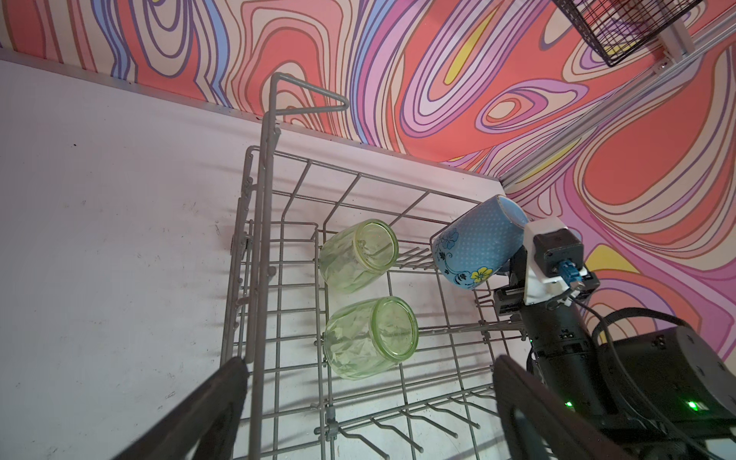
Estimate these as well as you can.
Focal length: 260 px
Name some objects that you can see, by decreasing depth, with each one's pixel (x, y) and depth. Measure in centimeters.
1. green glass jar: [358, 255], 29.4 cm
2. green glass jar: [363, 339], 26.4 cm

